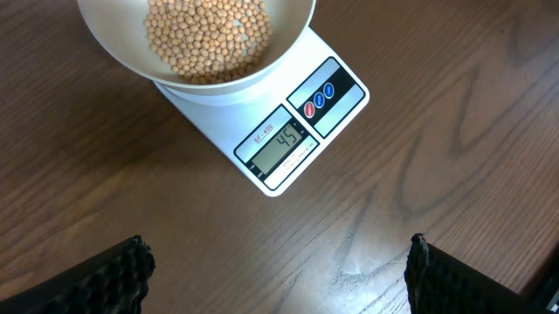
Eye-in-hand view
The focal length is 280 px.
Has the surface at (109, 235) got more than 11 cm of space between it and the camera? yes
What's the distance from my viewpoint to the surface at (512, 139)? Roughly 32.2 cm from the viewpoint.
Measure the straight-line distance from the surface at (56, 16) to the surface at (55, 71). approx 5.9 cm
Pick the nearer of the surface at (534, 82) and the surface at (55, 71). Closer: the surface at (55, 71)
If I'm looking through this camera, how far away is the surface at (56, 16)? Looks like 28.6 cm.
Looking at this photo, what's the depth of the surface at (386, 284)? I'd say 28.6 cm.
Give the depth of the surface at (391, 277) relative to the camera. 28.7 cm.
